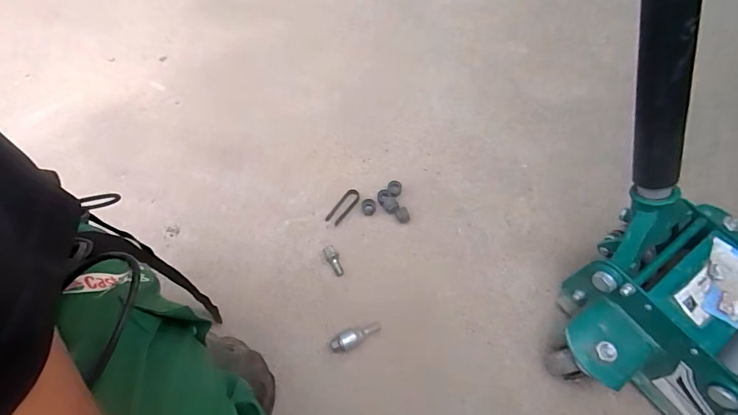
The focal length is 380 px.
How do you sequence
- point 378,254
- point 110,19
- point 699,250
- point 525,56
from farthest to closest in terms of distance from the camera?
point 110,19
point 525,56
point 378,254
point 699,250

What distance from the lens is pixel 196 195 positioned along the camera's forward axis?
0.704 meters

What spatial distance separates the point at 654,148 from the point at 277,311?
543 millimetres

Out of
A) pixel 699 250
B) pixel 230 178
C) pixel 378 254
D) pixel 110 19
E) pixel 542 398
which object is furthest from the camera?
pixel 110 19

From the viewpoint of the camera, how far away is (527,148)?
28.66 inches

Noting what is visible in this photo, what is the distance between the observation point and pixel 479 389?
53.6 centimetres

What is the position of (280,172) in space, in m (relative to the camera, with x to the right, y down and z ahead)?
(-0.167, -0.066, 0.711)

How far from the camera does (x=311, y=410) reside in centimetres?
53.2

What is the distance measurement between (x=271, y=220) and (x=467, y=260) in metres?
0.346

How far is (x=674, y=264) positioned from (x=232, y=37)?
3.230 ft

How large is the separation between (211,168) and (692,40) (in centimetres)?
71.7

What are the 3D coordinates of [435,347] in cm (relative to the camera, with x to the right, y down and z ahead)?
(10.0, 21.1, 56.6)

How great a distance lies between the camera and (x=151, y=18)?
96.1 centimetres

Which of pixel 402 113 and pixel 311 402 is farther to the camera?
pixel 402 113

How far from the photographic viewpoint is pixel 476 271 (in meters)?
0.614

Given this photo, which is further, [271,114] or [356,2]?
[356,2]

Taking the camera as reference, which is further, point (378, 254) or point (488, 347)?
point (378, 254)

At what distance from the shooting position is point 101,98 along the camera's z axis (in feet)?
2.735

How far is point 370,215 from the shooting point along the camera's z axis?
665mm

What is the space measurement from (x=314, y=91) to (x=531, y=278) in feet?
1.864

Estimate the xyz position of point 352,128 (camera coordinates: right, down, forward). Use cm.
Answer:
(-3.3, -16.0, 75.8)

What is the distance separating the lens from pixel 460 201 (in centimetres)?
68.1

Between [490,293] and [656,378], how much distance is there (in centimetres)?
22.9
